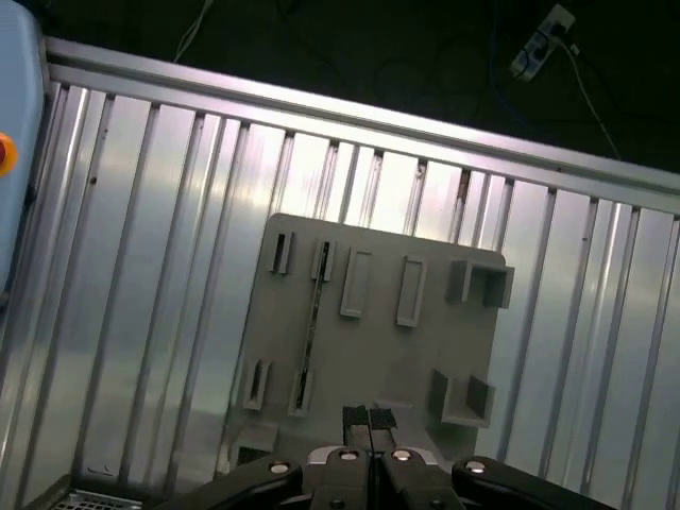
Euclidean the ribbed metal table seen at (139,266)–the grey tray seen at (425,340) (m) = 0.252
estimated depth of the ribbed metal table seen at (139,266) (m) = 0.360
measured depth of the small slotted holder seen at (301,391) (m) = 0.336
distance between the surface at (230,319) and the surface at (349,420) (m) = 0.227
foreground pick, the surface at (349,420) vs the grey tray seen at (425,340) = surface at (349,420)
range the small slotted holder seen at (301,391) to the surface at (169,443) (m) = 0.127
